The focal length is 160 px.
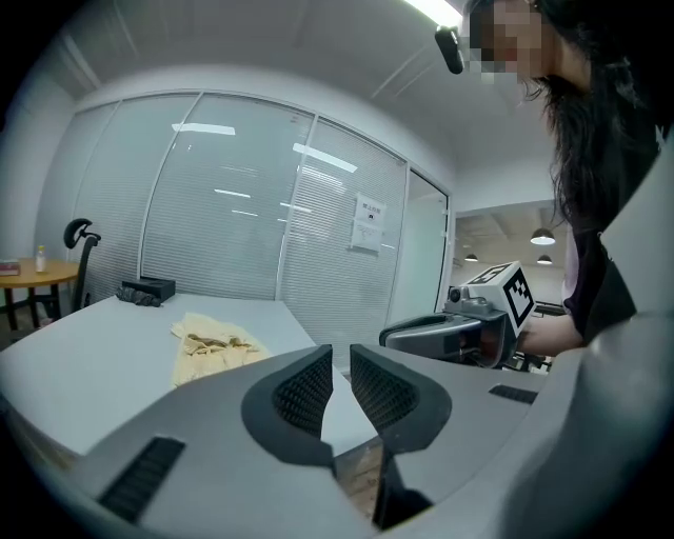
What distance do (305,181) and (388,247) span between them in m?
0.935

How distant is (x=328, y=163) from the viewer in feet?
3.868

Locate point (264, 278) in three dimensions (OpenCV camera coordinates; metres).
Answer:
(-0.518, 0.062, 1.067)

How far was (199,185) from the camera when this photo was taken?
0.824m

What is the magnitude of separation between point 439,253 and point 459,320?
7.073 feet

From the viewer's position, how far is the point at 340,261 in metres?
1.293

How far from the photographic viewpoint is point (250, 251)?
1014 millimetres

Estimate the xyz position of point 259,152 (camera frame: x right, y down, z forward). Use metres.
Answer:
(-0.586, -0.881, 0.959)

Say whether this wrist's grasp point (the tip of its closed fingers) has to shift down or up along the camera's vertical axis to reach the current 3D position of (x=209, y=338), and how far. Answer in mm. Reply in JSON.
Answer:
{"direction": "down", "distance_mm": 140}

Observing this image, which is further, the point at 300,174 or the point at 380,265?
the point at 380,265

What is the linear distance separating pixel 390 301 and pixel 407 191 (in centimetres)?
118.5

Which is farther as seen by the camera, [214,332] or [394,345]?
[214,332]

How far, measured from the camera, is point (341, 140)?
1.206 m

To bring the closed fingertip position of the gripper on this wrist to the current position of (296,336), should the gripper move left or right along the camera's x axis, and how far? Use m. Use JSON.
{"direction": "left", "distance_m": 0.178}

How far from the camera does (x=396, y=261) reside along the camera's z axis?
5.036ft

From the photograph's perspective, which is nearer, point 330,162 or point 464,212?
point 330,162

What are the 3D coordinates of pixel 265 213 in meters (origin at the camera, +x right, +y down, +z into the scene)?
(-0.509, -0.400, 1.034)

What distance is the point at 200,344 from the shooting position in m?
0.336

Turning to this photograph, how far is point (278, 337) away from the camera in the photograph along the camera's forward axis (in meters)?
0.569

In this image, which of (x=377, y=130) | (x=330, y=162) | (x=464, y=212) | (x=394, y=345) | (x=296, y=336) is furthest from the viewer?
(x=464, y=212)

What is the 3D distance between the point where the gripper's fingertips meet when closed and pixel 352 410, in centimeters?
33.2

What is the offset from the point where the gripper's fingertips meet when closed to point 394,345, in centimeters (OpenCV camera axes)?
(4.8, 2.2, 3.4)

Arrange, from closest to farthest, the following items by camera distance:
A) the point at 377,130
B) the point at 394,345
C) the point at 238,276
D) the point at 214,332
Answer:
1. the point at 394,345
2. the point at 214,332
3. the point at 238,276
4. the point at 377,130

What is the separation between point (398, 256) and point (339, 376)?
1.352 meters

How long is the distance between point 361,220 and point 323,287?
661 mm

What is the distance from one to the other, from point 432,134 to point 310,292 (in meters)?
2.721

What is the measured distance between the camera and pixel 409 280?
65.88 inches
